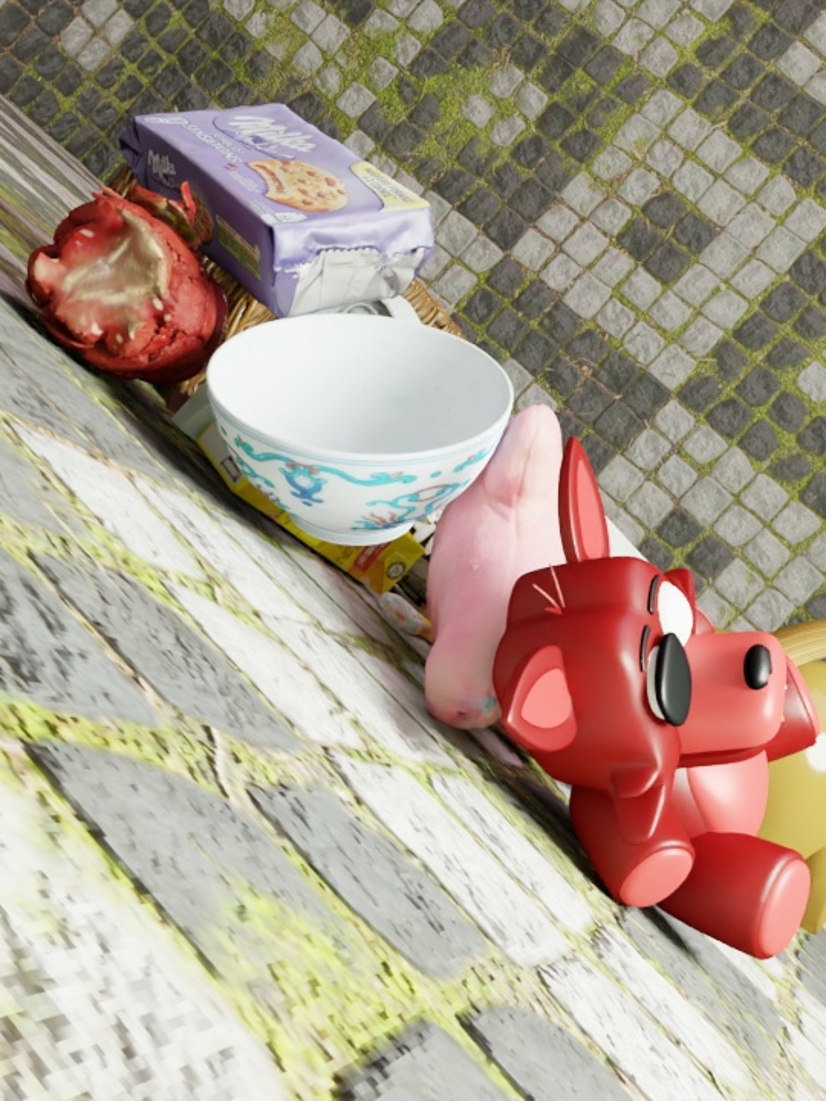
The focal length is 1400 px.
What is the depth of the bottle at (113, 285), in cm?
70.4
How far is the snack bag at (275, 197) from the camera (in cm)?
75.4
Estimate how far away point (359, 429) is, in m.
0.64
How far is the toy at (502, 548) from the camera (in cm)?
70.5
